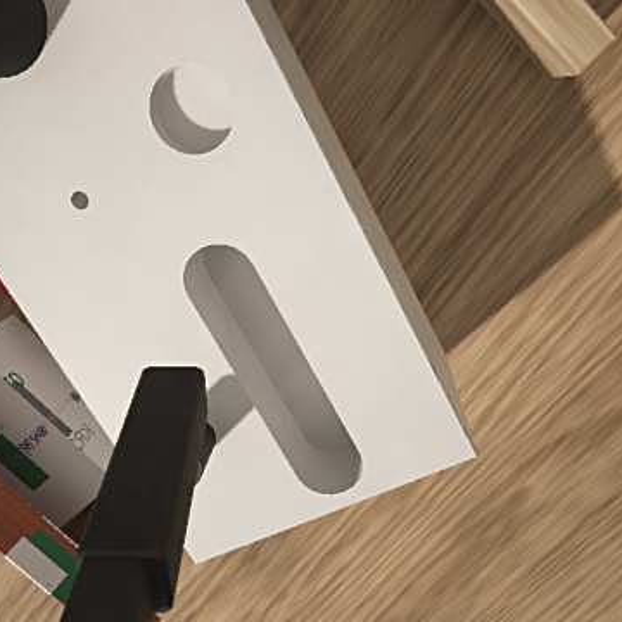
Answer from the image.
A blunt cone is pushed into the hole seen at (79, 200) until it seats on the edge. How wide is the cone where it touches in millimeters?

5

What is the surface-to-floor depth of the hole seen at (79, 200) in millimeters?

4

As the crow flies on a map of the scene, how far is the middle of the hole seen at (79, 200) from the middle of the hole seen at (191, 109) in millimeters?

37

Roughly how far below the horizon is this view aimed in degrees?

70

